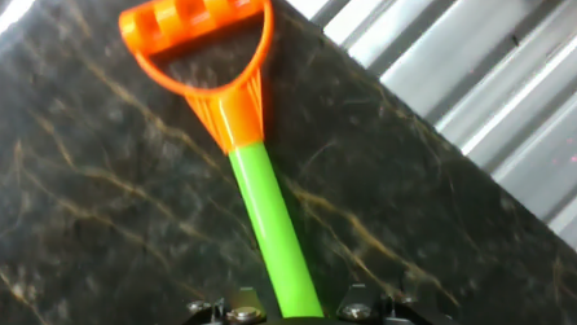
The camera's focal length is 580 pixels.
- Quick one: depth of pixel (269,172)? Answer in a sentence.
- Its depth is about 0.301 meters.
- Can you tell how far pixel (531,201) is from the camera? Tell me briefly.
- Estimated at 0.306 meters.
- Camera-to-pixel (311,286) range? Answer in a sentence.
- It's roughly 0.304 meters from the lens.
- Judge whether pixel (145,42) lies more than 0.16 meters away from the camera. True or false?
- true
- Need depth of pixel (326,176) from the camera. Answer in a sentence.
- That's 0.315 meters.
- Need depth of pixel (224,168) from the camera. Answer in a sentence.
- The camera is 0.320 meters from pixel (224,168).
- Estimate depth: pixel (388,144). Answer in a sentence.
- The camera is 0.310 meters from pixel (388,144).
